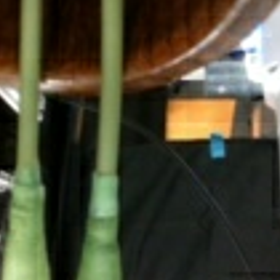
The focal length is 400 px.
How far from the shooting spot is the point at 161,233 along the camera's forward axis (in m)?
1.083

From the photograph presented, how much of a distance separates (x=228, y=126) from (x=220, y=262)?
4.862ft

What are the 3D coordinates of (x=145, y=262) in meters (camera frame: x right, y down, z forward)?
(0.014, 0.324, 1.064)

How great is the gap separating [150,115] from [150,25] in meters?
2.076

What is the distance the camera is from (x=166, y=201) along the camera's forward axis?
111.1 cm

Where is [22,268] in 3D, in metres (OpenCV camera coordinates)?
(-0.028, 0.030, 0.096)

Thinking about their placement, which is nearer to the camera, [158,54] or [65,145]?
[158,54]

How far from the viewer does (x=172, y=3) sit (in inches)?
3.34

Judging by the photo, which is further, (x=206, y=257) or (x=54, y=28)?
(x=206, y=257)

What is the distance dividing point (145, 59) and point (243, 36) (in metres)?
0.022

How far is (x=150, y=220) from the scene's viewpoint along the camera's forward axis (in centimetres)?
109.9

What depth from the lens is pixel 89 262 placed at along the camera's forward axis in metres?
0.093

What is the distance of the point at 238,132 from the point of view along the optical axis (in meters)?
2.478

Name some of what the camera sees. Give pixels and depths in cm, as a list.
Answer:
- brown vase wall (174, 19): 8.3 cm

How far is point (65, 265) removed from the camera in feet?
3.565

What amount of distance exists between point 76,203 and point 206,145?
407 millimetres

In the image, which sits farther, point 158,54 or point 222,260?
point 222,260

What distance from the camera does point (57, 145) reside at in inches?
46.33
